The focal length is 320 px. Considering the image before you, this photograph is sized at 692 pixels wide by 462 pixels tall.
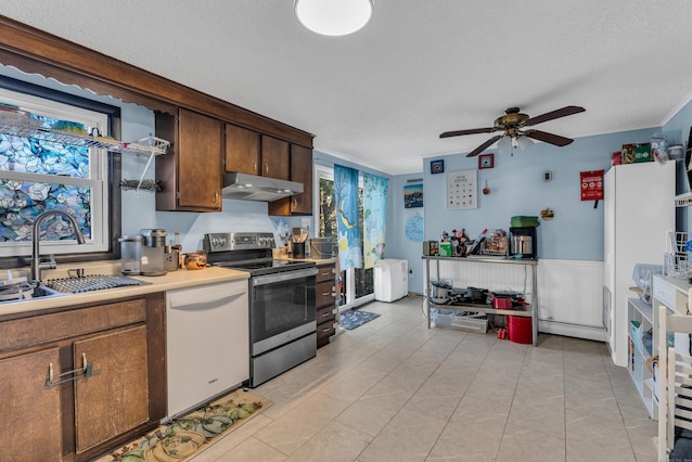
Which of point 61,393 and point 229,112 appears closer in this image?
point 61,393

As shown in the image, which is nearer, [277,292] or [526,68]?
[526,68]

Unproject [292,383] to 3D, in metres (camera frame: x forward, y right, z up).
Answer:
(2.61, -0.43, -1.23)

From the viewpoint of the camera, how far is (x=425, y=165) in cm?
474

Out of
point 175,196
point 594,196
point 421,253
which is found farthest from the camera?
point 421,253

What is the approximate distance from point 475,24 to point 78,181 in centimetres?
262

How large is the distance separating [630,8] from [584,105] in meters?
1.45

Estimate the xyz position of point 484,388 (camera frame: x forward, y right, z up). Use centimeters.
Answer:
(252, 108, -123)

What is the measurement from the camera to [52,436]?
1.56 metres

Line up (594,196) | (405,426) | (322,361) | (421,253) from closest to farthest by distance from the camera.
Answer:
(405,426), (322,361), (594,196), (421,253)

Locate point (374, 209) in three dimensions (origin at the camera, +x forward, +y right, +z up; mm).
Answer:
(5579, 496, 366)

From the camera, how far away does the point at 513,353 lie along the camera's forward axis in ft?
10.7

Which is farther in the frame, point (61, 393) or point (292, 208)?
point (292, 208)

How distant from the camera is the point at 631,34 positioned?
1.73m

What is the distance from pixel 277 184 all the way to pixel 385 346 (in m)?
2.00

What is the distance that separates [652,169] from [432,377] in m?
2.60

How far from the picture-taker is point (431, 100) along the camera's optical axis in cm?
265

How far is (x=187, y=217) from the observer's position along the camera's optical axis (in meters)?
2.78

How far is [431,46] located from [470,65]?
0.38 metres

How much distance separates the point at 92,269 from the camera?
2.15 metres

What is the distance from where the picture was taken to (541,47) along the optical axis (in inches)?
73.0

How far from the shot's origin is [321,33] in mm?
1575

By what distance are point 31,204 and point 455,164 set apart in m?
4.32
